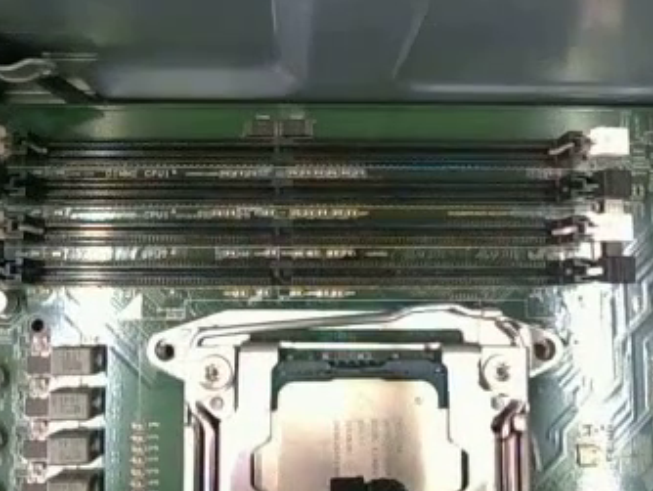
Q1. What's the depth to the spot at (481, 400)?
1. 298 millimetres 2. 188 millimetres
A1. 2. 188 millimetres

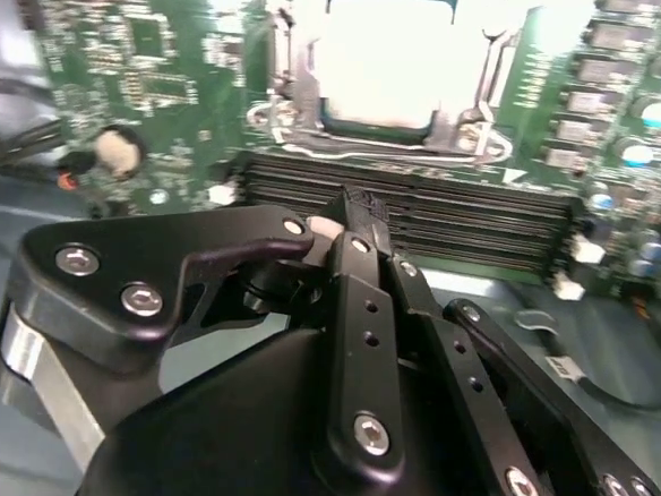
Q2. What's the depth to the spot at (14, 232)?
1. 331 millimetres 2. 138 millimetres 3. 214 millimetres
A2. 3. 214 millimetres

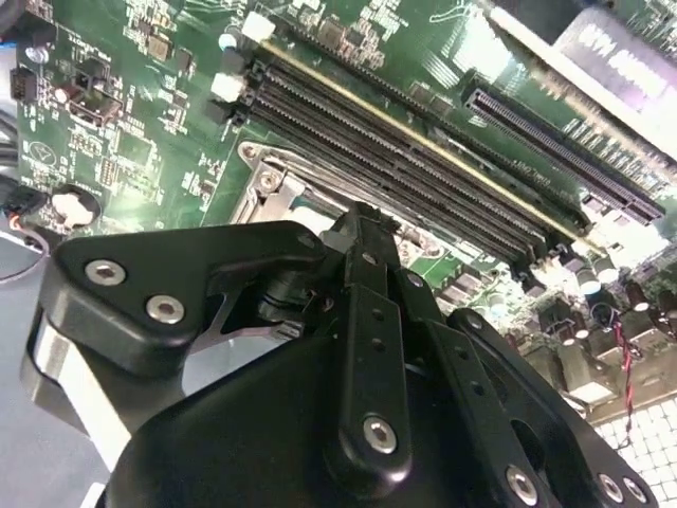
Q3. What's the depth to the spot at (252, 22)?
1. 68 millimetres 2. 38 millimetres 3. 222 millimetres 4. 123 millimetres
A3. 4. 123 millimetres

